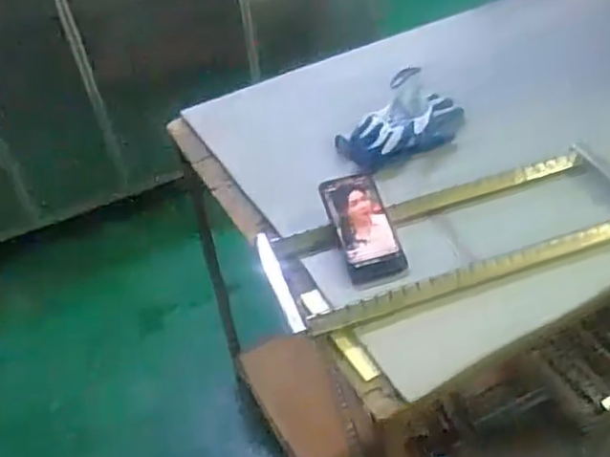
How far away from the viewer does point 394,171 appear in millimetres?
1014

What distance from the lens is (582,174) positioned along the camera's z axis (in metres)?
1.002

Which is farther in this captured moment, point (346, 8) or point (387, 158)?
point (346, 8)

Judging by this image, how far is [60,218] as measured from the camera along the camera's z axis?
1.791 m

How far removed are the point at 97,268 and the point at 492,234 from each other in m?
1.159

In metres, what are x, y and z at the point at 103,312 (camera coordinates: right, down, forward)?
(-0.558, 0.232, 1.813)

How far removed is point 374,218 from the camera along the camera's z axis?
0.897 m

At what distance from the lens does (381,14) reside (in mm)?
2495

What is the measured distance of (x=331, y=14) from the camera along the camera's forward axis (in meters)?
2.517

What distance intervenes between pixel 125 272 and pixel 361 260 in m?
1.137

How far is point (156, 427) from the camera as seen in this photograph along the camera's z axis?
5.410 ft

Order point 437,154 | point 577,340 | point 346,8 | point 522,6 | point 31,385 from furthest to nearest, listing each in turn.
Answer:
point 346,8 > point 31,385 > point 577,340 > point 522,6 > point 437,154

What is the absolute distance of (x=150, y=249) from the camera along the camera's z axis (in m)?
1.850

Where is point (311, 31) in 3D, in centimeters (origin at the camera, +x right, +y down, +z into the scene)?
(2.4, -77.4, 256.6)

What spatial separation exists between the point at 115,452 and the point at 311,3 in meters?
1.754

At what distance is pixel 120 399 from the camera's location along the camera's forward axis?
168.7 cm

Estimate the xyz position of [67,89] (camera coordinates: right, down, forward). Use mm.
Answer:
(-612, -359, 1686)

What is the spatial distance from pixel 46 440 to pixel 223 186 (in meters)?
0.962

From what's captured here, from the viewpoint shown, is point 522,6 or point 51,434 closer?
point 522,6

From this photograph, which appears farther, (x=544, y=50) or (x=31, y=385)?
(x=31, y=385)

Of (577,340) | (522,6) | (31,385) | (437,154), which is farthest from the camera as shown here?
(31,385)

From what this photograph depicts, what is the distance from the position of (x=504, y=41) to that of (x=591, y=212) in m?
0.566

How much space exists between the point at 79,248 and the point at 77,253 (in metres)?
0.017
